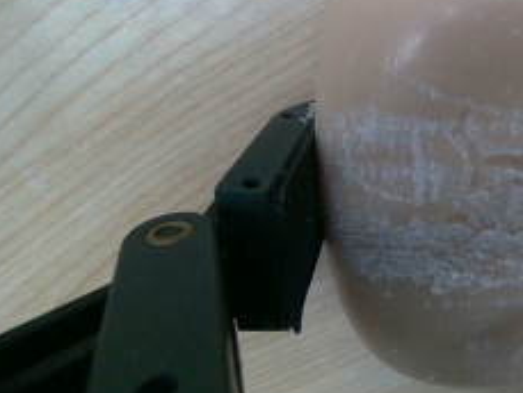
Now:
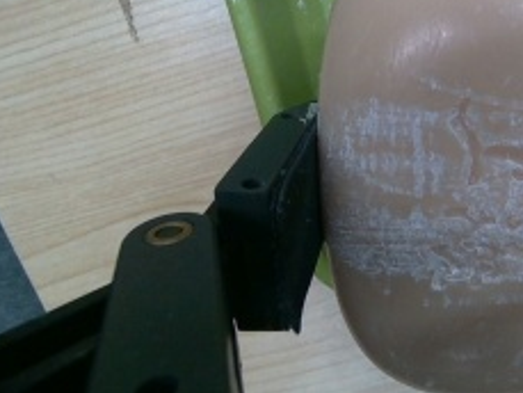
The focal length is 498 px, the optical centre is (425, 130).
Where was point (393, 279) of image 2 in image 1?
moved
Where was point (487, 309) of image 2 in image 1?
moved
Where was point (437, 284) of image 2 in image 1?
moved
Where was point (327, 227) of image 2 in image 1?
on the gripper
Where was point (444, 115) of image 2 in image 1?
moved
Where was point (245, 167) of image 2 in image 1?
on the gripper
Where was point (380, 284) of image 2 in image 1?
moved
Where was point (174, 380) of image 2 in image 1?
on the gripper
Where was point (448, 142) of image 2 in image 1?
moved
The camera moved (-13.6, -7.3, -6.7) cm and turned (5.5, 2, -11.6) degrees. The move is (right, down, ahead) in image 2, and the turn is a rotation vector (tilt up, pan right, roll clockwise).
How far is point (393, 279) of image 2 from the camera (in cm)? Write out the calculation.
Same point in image 1: it moved, so can't triangulate
Estimated depth: about 7.9 cm
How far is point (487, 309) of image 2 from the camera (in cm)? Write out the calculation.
Same point in image 1: it moved, so can't triangulate
Estimated depth: about 7.8 cm
